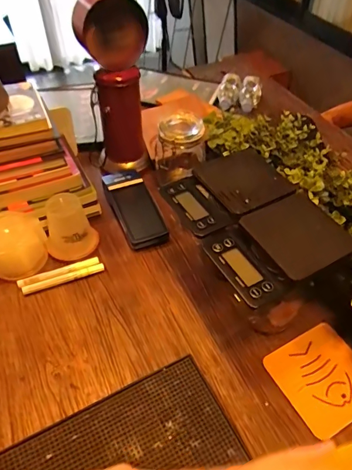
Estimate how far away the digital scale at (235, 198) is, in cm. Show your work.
Endpoints: (177, 214), (270, 165)
Real span ≈ 17.2 cm
Span in the image = sqrt((270 - 177)^2 + (214 - 165)^2) = 105 px
Focal length ≈ 390 px
Distance = focal length * real span / span in the image = 390 * 17.2 / 105 = 63.9 cm
